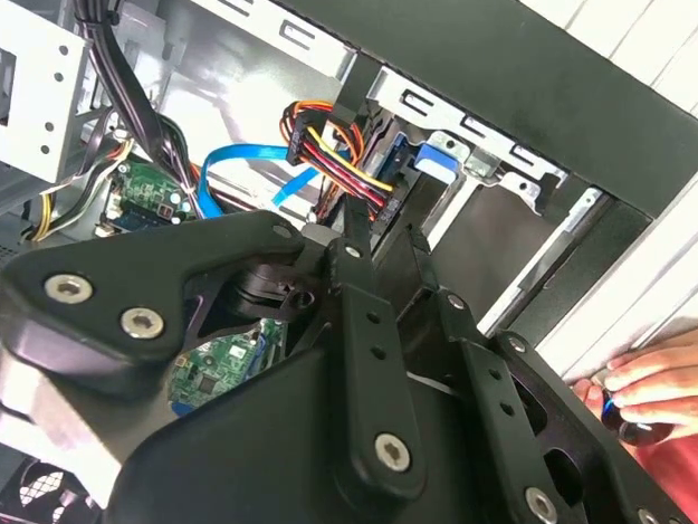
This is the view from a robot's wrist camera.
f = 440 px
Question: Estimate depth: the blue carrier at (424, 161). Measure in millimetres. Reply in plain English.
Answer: Somewhere near 173 millimetres.

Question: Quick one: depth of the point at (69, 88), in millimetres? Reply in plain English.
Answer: Somewhere near 163 millimetres.

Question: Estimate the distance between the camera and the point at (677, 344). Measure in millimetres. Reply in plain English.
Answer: About 406 millimetres from the camera.

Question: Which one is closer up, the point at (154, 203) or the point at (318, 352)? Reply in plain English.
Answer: It looks like the point at (318, 352) is nearer.

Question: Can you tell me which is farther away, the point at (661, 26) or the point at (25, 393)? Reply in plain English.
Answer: The point at (661, 26) lies farther out.

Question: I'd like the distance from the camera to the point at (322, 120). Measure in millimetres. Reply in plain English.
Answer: 187 millimetres.

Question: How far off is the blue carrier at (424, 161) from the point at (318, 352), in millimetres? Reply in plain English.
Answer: ~109 millimetres

